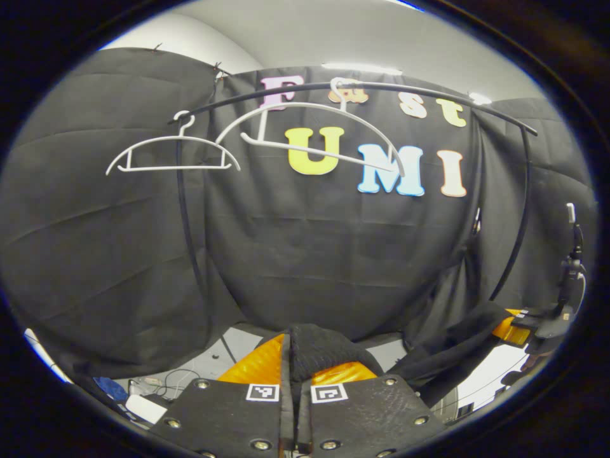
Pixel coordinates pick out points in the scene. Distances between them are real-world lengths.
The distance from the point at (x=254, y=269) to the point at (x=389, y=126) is 49 inches.
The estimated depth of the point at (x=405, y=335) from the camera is 45 inches.
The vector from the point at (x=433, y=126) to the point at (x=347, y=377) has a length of 51 inches.
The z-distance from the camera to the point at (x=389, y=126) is 37 inches.
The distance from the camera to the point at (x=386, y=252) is 41 inches.
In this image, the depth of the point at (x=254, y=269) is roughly 46 inches.
